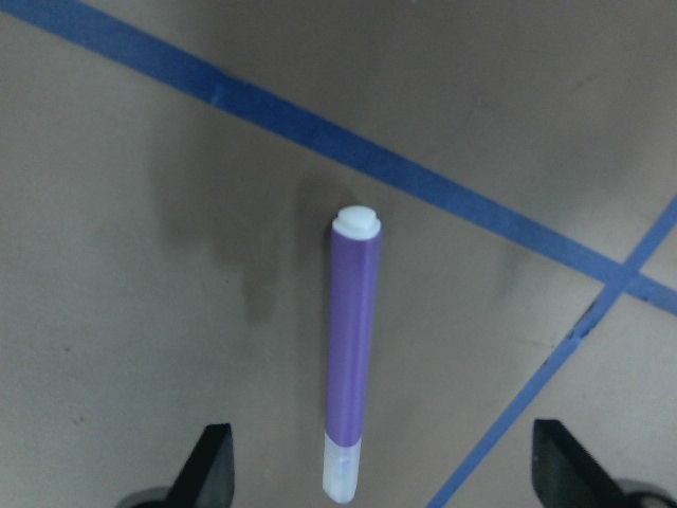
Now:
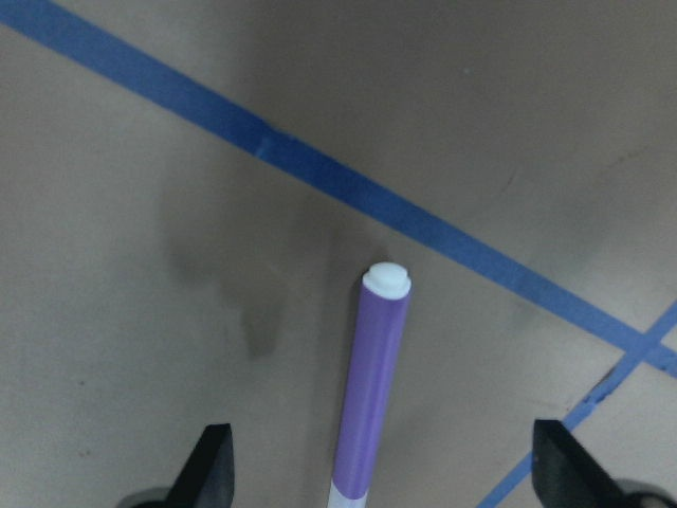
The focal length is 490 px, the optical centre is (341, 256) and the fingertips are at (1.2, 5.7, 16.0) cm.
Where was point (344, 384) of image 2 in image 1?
[327, 333]
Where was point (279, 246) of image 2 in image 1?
[246, 195]
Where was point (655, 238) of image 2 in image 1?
[623, 165]
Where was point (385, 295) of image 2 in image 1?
[355, 237]
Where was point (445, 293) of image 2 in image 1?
[418, 234]
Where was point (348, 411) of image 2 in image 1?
[333, 359]
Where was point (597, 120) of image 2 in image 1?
[550, 43]
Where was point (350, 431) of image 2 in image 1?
[336, 379]
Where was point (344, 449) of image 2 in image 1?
[332, 398]
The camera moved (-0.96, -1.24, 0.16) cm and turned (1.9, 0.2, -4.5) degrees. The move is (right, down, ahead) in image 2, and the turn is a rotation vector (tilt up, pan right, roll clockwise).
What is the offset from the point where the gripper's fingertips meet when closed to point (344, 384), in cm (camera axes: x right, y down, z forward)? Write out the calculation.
Match in image 1: (327, 333)
Lens distortion: small
Without the rotation = (327, 333) rotated by (-1.9, -0.2, 4.5) degrees = (319, 348)
Shift in y = 348 - 384 = -36 px
Pixels from centre = 348 - 256 = 92 px
Depth = (focal length · move down - pixels from centre · move ahead) / shift = (490 · (-1.24) - 92 · 0.16) / (-36) = (-607.6 - 14.72) / (-36) = -622.32 / (-36) = 17.3 cm
Right of the camera = (x - centre x) · depth / focal length = (344 - 341) · 17.3 / 490 = 0.1 cm
Down from the camera = (y - centre y) · depth / focal length = (384 - 256) · 17.3 / 490 = 4.5 cm
From the fingertips = (right, down, depth) - fingertips = (0.1, 4.5, 17.3) - (1.2, 5.7, 16.0) = (-1.1, -1.2, 1.3) cm
Between the fingers? maybe
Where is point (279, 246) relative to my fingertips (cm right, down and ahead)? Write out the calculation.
Match in image 1: (246, 195)
Lens distortion: small
Without the rotation = (246, 195) rotated by (-1.9, -0.2, 4.5) degrees = (249, 204)
Shift in y = 204 - 246 = -42 px
Pixels from centre = 204 - 256 = -52 px
Depth = (focal length · move down - pixels from centre · move ahead) / shift = (490 · (-1.24) - (-52) · 0.16) / (-42) = (-607.6 - (-8.32)) / (-42) = -599.28 / (-42) = 14.3 cm
Right of the camera = (x - centre x) · depth / focal length = (279 - 341) · 14.3 / 490 = -1.8 cm
Down from the camera = (y - centre y) · depth / focal length = (246 - 256) · 14.3 / 490 = -0.3 cm
From the fingertips = (right, down, depth) - fingertips = (-1.8, -0.3, 14.3) - (1.2, 5.7, 16.0) = (-3.0, -6.0, -1.7) cm
Between the fingers? no
